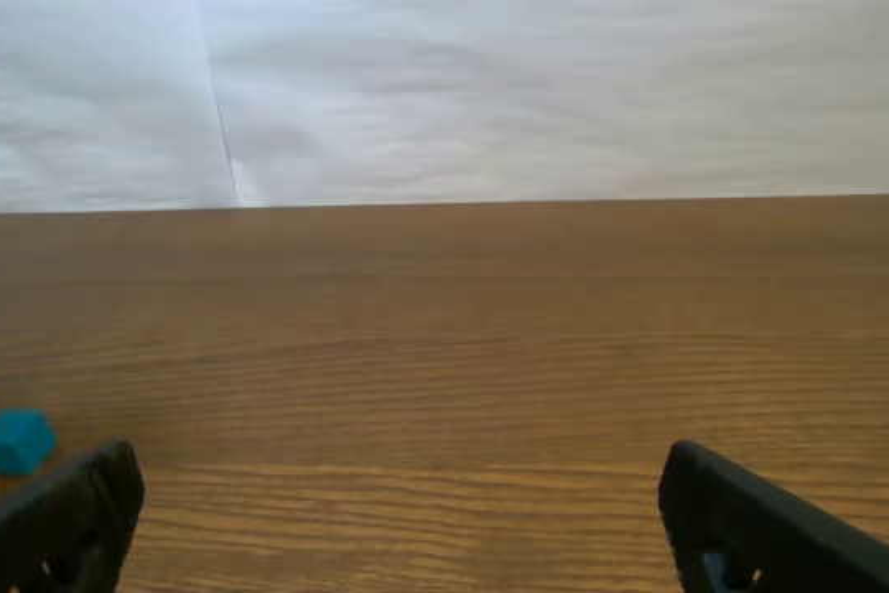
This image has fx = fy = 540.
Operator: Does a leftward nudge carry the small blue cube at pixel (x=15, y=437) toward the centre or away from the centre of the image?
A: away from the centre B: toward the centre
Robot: A
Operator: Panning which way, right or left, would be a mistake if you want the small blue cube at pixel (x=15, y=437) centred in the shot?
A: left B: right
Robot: B
